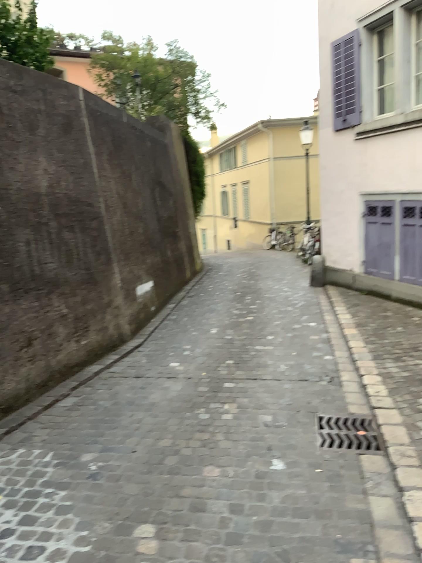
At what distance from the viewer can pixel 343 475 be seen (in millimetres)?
2539

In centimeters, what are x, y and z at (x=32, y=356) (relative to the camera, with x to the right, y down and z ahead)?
(-143, 61, 376)

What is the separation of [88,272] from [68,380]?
112 centimetres

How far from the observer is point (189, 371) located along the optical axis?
14.0ft

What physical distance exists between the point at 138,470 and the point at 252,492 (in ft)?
2.19

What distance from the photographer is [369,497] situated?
2350 mm

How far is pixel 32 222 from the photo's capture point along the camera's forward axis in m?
3.93

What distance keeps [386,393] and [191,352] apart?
2.01 m

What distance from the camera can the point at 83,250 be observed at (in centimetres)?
465

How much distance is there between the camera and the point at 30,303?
3807 millimetres

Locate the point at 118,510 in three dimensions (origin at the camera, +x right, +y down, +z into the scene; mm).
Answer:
(-457, 1129, 2312)

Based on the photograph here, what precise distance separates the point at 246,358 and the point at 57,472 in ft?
7.41

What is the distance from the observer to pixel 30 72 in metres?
4.01

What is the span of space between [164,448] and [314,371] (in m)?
1.72

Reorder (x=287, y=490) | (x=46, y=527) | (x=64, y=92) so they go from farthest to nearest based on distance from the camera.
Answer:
(x=64, y=92) → (x=287, y=490) → (x=46, y=527)

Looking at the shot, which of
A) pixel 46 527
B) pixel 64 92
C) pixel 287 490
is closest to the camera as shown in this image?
pixel 46 527

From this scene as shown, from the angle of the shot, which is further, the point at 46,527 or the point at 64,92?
the point at 64,92

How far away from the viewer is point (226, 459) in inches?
108

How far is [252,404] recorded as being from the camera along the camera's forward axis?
3514 millimetres

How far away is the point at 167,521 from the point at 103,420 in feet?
4.15

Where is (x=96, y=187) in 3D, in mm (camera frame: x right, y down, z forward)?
(-1217, -981, 4984)
